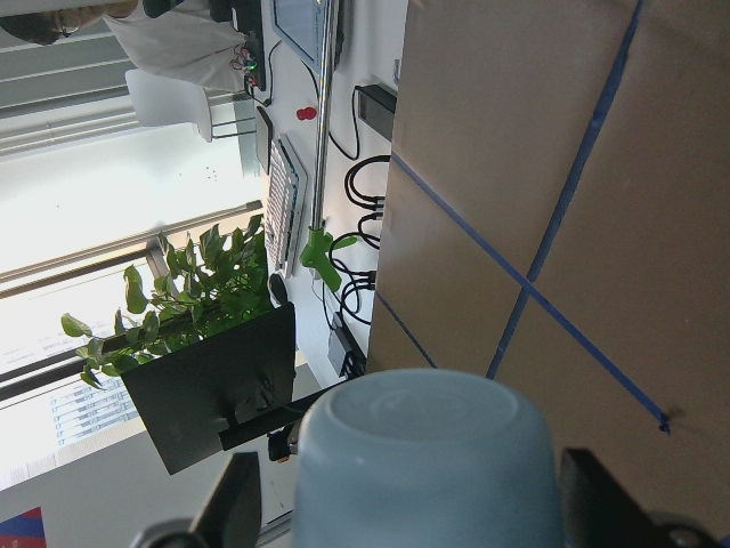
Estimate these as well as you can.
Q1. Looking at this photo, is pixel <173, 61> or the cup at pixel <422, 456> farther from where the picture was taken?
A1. pixel <173, 61>

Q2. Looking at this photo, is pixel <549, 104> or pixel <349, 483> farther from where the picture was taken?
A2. pixel <549, 104>

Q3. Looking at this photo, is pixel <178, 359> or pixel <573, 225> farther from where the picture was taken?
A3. pixel <178, 359>

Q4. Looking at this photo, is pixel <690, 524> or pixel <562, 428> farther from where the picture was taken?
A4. pixel <562, 428>

